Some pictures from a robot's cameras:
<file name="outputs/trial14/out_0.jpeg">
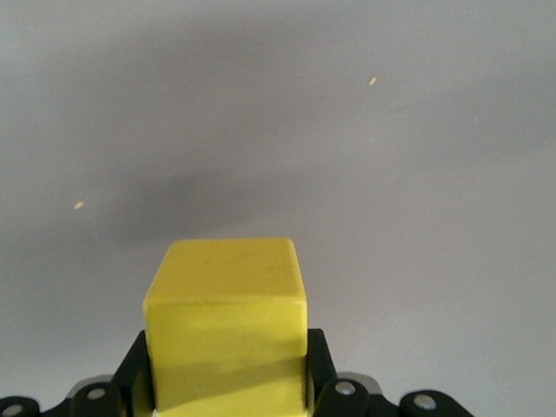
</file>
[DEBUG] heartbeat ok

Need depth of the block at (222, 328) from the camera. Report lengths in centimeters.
about 13.1cm
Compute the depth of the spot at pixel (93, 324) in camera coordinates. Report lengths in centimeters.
about 40.9cm
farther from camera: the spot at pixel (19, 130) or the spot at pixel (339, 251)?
the spot at pixel (339, 251)
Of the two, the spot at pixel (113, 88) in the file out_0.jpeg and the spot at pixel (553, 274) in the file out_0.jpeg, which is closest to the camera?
the spot at pixel (113, 88) in the file out_0.jpeg
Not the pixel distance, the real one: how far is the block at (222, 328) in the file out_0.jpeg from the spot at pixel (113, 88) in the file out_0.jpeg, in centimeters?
about 23.6cm
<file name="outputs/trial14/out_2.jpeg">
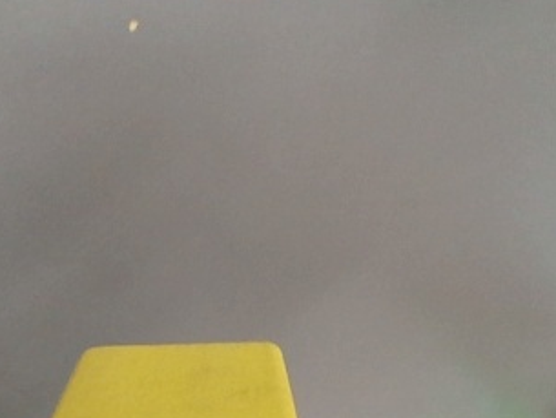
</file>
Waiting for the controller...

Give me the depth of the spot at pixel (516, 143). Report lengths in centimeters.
about 47.7cm
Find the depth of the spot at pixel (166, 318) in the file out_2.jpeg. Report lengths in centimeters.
about 46.5cm
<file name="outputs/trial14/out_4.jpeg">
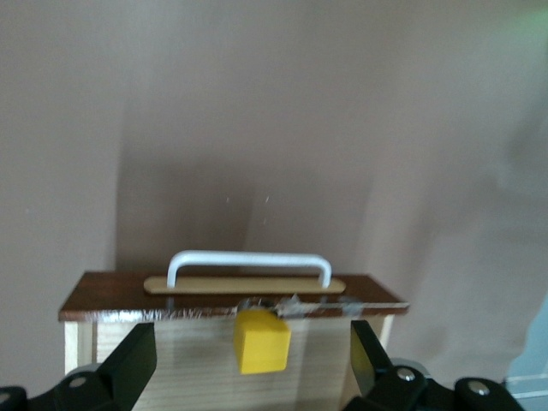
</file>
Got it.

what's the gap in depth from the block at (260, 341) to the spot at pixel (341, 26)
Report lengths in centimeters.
about 10.2cm
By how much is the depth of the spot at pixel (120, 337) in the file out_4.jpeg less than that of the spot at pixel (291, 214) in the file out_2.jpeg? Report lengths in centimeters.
12.2cm
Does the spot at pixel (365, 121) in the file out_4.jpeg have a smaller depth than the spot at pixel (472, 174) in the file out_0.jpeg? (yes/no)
no
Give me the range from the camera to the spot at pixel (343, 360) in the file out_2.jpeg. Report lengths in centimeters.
about 51.0cm
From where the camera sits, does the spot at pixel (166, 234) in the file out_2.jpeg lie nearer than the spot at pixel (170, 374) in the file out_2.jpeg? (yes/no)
no
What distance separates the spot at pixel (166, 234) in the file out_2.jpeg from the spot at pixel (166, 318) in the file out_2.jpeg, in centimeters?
about 6.1cm
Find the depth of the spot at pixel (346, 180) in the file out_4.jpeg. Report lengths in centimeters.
about 48.8cm
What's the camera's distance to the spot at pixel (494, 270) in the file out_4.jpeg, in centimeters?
about 63.3cm
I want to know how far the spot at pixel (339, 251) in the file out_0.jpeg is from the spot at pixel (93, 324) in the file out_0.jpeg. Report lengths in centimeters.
about 24.3cm
